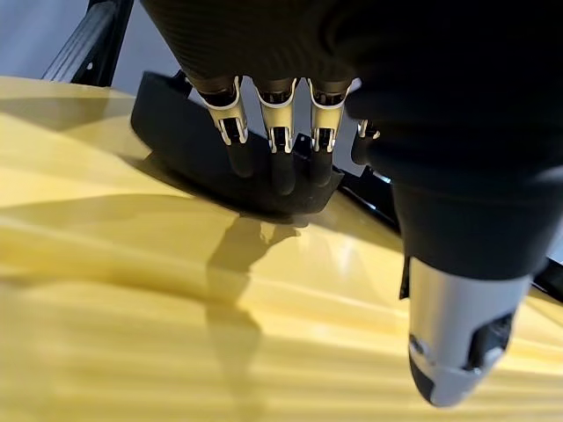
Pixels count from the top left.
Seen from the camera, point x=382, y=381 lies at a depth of 4.3 inches.
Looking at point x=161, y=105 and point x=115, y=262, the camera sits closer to point x=115, y=262.
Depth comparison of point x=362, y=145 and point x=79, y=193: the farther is point x=362, y=145.
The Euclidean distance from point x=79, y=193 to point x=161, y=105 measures 3.7 inches.
